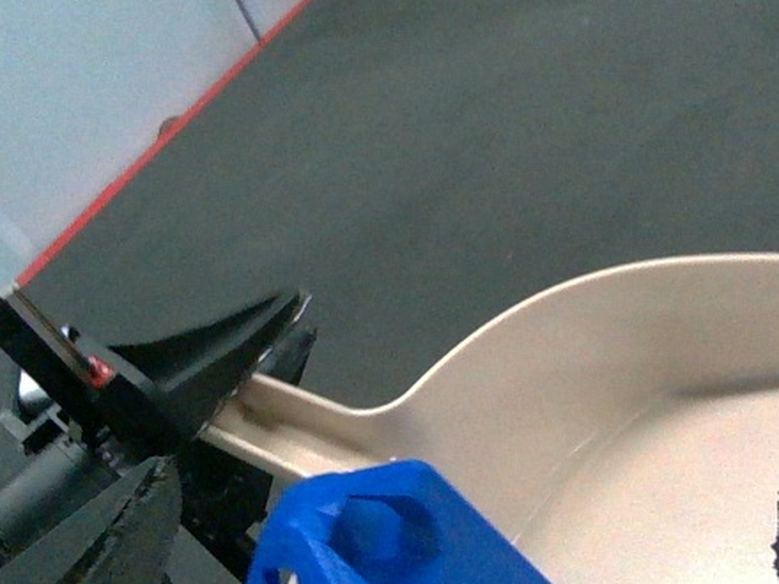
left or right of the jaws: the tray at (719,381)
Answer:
Right
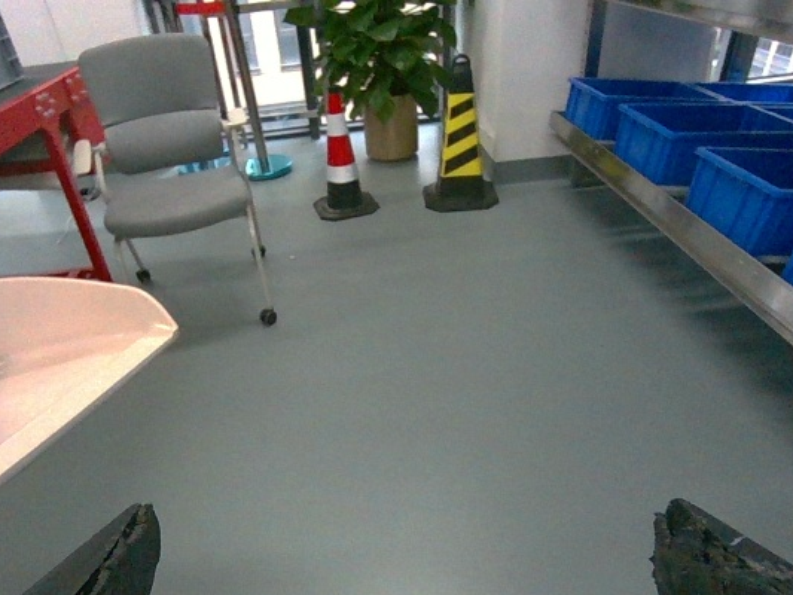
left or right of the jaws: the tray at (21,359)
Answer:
Left
